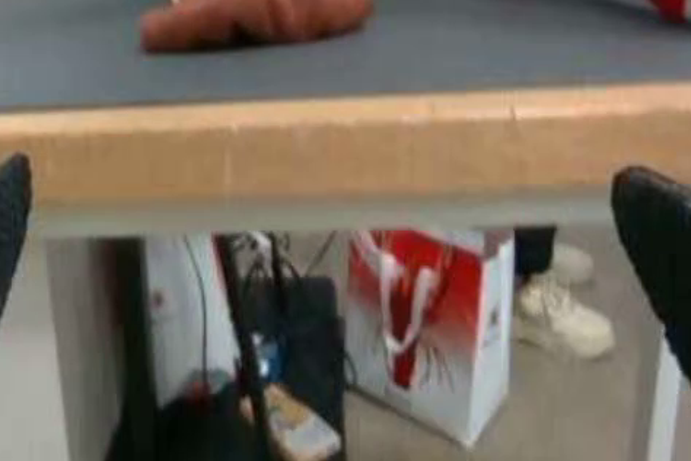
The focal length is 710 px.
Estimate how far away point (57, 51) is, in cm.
37.4
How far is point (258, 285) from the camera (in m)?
1.699
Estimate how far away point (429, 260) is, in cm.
132.4
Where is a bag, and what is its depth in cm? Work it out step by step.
Pixel: (429, 292)
Edges: (346, 333), (509, 340)
Apparent size = √((509 - 346)² + (340 - 333)²) = 163 px
Real size ≈ 31.8 cm
Depth = focal length · real size / apparent size = 710 · 31.8 / 163 = 138.5 cm
